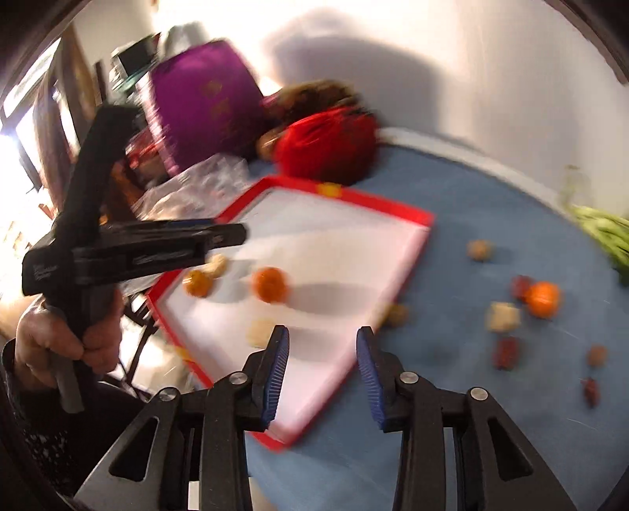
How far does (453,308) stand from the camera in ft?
0.654

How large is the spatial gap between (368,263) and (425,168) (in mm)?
197

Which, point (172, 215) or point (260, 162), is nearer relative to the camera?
point (172, 215)

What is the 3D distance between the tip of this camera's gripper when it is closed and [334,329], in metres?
0.092

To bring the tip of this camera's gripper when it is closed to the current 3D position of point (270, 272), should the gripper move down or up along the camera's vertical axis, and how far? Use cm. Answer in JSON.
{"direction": "up", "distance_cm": 3.3}

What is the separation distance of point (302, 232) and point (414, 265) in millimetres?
142

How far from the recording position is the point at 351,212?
30.1 cm

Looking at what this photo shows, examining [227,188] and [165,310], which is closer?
[165,310]

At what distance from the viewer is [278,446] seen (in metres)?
0.151

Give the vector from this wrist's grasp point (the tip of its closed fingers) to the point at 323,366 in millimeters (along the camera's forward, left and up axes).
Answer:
(72, -2, -49)

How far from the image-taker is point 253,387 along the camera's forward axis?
7.3cm

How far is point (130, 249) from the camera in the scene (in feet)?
0.317

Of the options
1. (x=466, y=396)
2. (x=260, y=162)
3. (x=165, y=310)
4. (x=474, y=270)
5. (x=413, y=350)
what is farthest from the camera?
(x=260, y=162)

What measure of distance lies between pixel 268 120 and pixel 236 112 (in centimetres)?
8.6

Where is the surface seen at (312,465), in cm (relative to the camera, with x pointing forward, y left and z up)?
(14.7, 0.6, -16.0)

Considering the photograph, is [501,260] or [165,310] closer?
[501,260]

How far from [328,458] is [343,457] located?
0.012 meters

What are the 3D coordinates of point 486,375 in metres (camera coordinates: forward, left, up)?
(0.154, -0.142, -0.091)

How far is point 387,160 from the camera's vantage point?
357 millimetres

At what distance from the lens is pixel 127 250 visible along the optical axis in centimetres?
9.5

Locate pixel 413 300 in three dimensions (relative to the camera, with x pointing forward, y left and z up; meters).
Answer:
(0.217, -0.089, -0.031)

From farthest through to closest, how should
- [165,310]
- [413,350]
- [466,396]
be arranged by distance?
[165,310]
[413,350]
[466,396]

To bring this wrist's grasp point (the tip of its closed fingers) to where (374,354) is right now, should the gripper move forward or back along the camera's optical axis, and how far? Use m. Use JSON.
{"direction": "back", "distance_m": 0.037}

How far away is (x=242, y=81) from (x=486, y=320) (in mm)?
583

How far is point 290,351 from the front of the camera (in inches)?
8.50

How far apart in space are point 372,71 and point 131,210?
53.0 centimetres

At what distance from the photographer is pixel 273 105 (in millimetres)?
338
